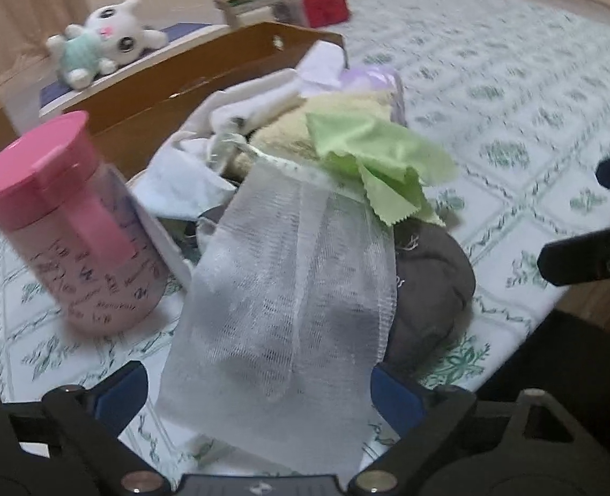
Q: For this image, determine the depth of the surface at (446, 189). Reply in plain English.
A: Estimated at 29.6 cm.
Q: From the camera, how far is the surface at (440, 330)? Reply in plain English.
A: Looks like 18.6 cm.
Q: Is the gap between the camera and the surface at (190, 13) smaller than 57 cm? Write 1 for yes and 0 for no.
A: 0
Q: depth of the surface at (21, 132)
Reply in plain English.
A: I'd say 65.6 cm.
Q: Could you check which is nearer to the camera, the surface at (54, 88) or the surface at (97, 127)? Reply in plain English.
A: Going with the surface at (97, 127).
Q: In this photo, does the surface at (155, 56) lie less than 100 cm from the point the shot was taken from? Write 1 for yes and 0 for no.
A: 1
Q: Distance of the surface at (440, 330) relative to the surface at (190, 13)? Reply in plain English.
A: ~135.4 cm
